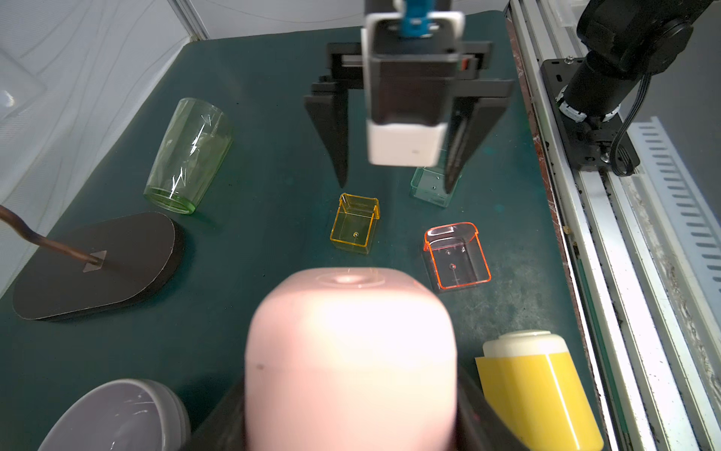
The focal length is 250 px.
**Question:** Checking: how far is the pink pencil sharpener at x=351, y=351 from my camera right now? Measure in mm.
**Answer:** About 64 millimetres

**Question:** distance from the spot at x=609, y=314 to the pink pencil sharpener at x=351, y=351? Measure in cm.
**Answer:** About 30.8 centimetres

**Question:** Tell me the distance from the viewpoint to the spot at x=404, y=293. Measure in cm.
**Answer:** About 7.3 centimetres

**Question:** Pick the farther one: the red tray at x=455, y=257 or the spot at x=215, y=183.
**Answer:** The spot at x=215, y=183

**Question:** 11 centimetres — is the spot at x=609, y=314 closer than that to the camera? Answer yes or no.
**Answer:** No

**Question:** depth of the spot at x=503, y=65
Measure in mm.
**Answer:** About 413 millimetres

